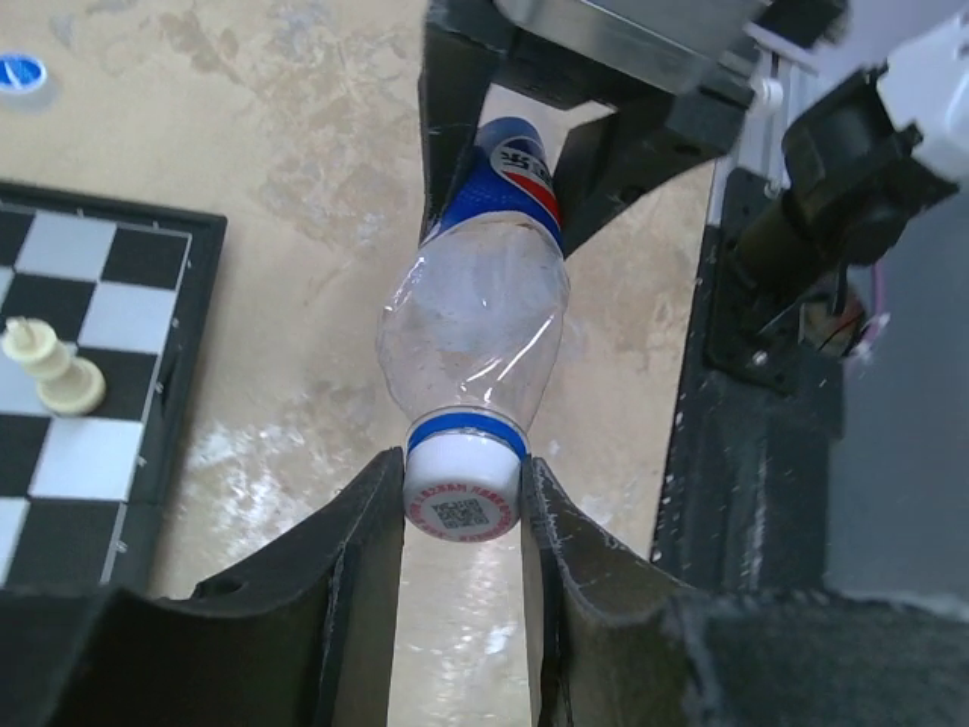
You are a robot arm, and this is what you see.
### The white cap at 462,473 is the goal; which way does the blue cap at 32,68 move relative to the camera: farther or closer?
closer

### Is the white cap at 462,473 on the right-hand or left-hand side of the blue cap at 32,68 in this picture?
right

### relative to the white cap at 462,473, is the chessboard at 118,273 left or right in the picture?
left

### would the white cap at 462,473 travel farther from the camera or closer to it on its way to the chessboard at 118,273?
farther

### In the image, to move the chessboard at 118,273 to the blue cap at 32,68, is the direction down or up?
up

